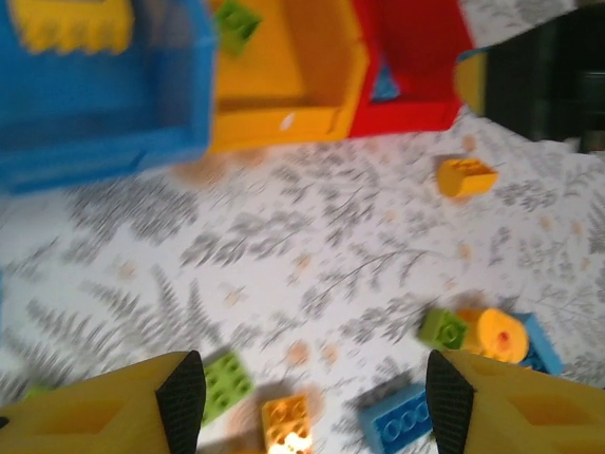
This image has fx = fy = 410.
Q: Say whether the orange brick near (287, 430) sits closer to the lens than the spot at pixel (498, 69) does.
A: no
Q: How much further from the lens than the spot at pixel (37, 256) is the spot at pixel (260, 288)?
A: 0.057 meters
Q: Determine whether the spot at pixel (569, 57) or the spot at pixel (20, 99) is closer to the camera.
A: the spot at pixel (569, 57)
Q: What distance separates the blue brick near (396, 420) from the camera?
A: 0.312 meters
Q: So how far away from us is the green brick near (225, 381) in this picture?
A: 0.275 meters
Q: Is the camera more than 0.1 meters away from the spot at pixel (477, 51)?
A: yes
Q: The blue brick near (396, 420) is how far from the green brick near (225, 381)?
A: 0.135 meters
